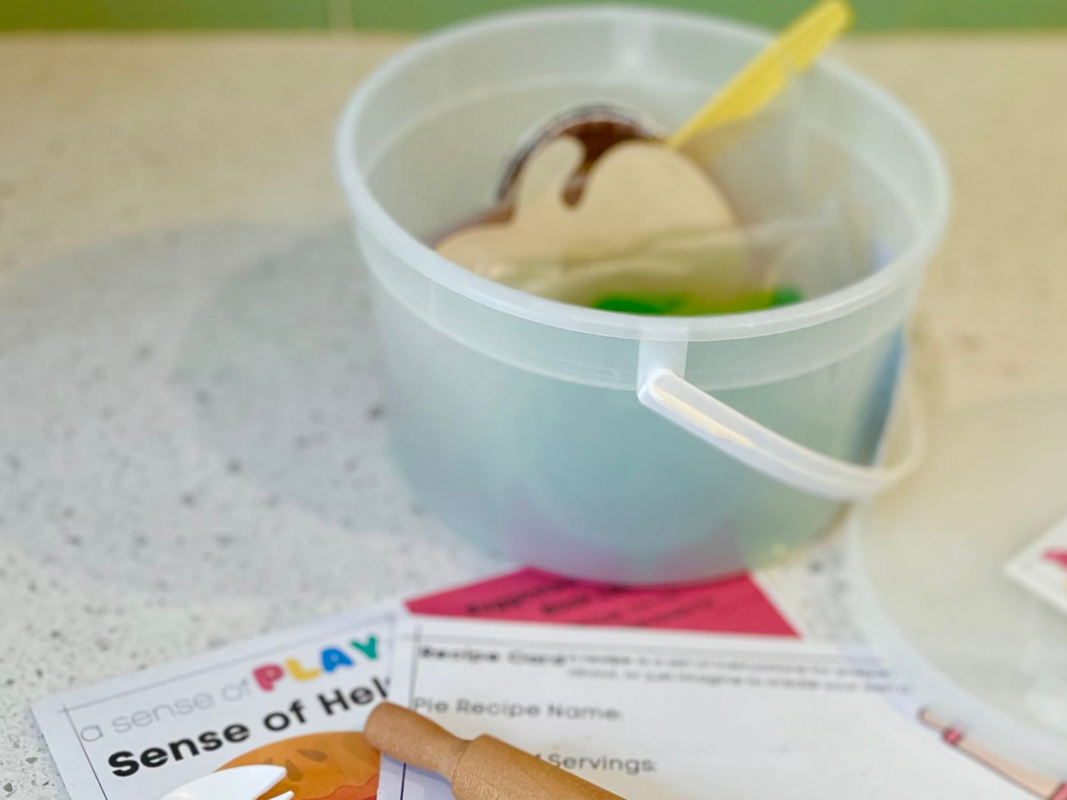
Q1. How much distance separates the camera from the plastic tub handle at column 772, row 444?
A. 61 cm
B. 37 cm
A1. A

